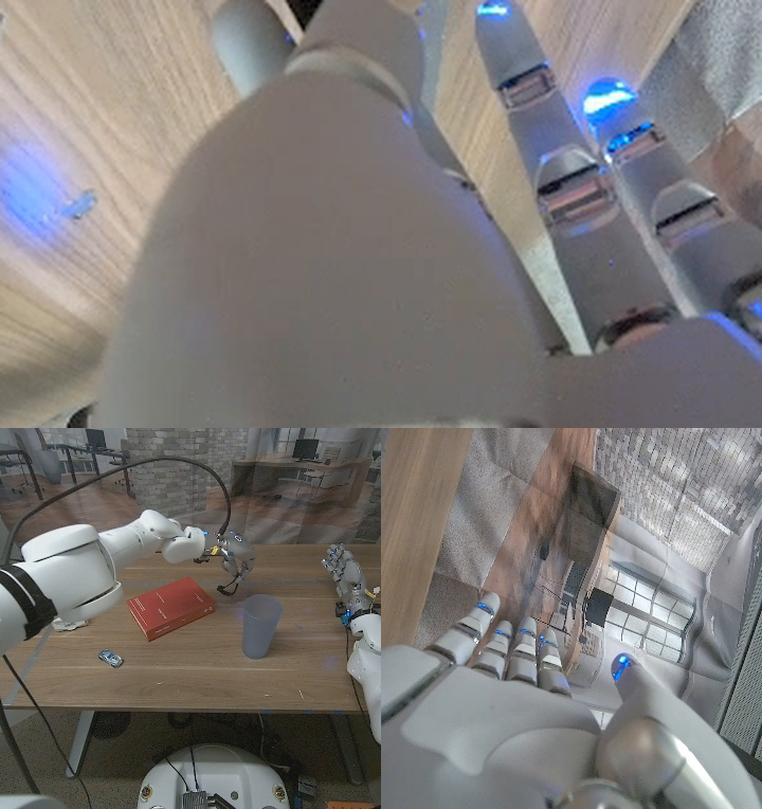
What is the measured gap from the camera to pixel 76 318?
0.395 meters

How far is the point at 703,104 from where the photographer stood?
49.8cm

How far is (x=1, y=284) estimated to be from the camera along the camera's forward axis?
328mm

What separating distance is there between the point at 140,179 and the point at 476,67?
220mm

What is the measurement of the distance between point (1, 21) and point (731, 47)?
1.608ft

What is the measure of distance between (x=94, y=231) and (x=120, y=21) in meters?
0.138

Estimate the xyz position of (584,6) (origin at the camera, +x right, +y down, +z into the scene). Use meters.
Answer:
(0.141, -0.131, 0.390)

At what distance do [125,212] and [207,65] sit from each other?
0.107 m

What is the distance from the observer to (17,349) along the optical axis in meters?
0.391

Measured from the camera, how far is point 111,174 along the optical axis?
0.980ft

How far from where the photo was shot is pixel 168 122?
29.0cm

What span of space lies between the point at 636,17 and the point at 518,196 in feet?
0.771

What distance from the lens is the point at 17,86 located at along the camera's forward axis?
233 mm

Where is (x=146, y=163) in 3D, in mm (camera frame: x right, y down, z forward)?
(-123, -24, 304)

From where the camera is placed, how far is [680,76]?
51.1 centimetres

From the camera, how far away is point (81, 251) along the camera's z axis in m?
0.340

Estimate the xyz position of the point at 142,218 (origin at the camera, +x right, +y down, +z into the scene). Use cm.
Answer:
(-13.9, 0.2, 34.1)
